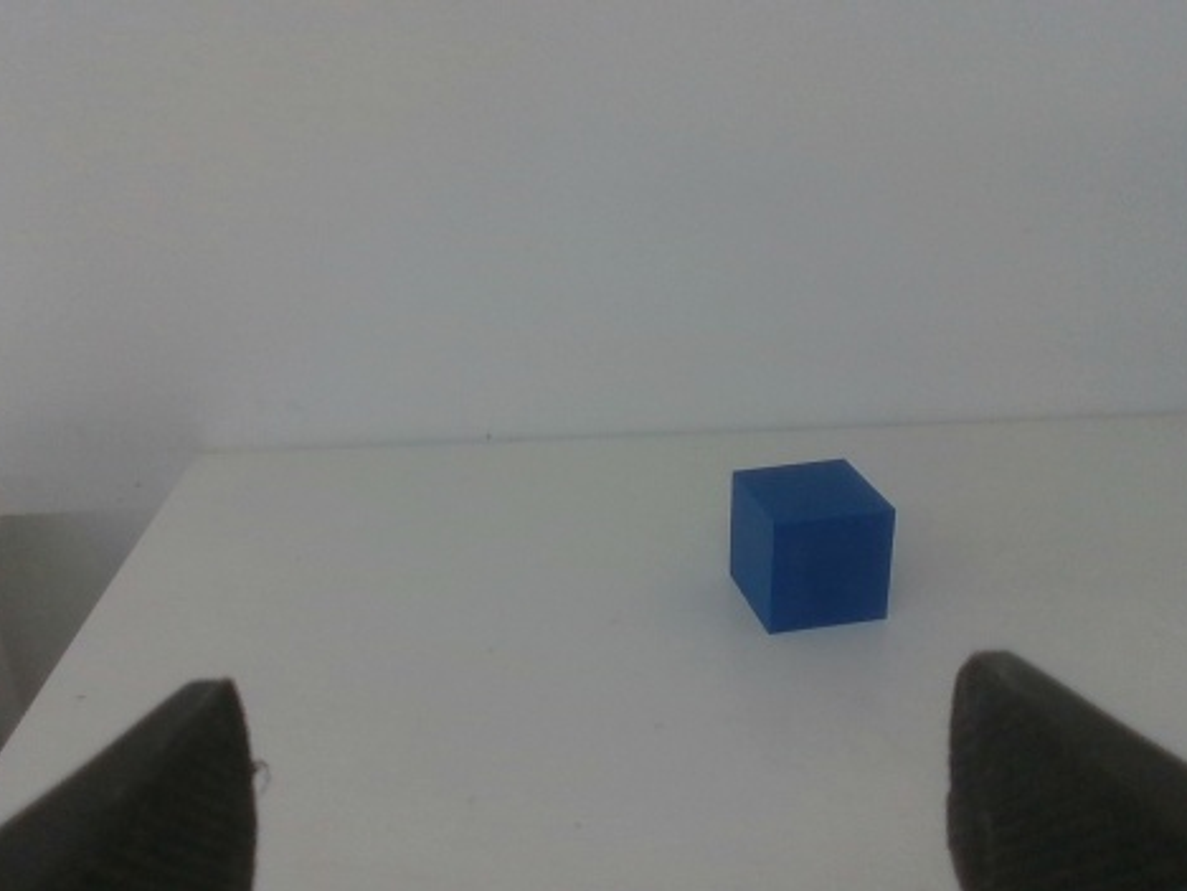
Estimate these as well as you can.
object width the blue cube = 67 mm
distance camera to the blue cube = 444 mm
